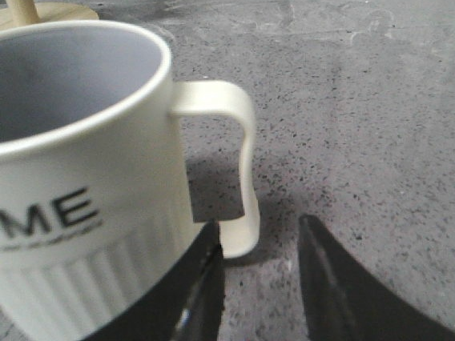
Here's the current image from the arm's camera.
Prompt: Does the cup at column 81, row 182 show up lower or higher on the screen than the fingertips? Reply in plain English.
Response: In the picture, the cup at column 81, row 182 appears higher than the fingertips.

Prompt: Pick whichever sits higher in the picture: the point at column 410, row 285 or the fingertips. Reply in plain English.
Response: In the picture, the fingertips appear higher than the point at column 410, row 285.

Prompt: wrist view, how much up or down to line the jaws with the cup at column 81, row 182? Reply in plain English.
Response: Target offset 0.027 metres up.

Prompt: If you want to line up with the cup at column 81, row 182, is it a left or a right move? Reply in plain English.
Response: Left, I think.

